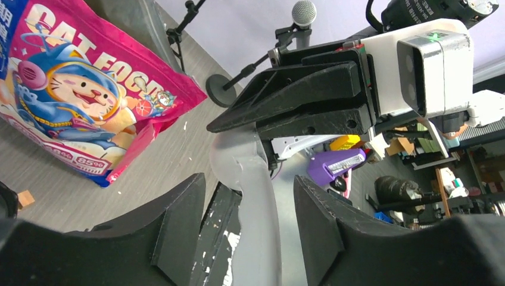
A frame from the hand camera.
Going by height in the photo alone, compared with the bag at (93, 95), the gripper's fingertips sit lower.
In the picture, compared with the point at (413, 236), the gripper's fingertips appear higher.
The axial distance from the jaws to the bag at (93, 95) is 176mm.
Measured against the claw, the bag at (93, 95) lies left.
